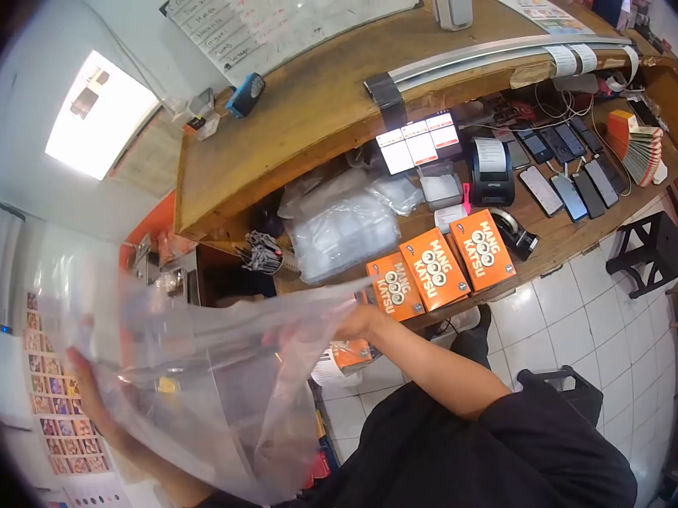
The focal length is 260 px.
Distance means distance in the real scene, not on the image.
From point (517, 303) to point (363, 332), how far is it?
122.9 cm

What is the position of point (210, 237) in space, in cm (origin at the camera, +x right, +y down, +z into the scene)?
(-35.1, -4.6, 65.0)

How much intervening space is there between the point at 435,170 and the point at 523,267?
1.247ft

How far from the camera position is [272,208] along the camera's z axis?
0.872 meters

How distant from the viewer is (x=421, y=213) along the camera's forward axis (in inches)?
28.93

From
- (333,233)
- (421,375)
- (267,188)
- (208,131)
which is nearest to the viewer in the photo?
(421,375)

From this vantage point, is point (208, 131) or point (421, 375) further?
point (208, 131)

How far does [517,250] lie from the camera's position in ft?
1.846

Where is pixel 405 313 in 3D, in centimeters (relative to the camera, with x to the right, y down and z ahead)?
(16.7, 14.9, 62.6)

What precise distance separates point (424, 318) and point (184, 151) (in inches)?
32.72

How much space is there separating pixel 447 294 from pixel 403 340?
25.3cm

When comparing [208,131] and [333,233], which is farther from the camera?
[333,233]

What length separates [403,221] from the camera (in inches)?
29.45

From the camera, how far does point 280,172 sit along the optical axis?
18.85 inches

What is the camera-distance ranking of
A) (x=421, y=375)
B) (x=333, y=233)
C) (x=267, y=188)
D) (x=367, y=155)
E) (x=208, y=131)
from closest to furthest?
1. (x=421, y=375)
2. (x=267, y=188)
3. (x=208, y=131)
4. (x=367, y=155)
5. (x=333, y=233)

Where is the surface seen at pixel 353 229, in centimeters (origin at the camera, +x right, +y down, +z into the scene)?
(4.4, -7.5, 80.2)

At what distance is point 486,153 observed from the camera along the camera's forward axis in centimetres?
59.1

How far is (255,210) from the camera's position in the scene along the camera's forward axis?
33.34 inches

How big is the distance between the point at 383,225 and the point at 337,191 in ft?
0.658

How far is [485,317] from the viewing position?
1173mm

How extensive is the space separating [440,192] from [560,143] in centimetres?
49.7

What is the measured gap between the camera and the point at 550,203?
57.1 centimetres

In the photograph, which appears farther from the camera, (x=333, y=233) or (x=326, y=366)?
(x=333, y=233)
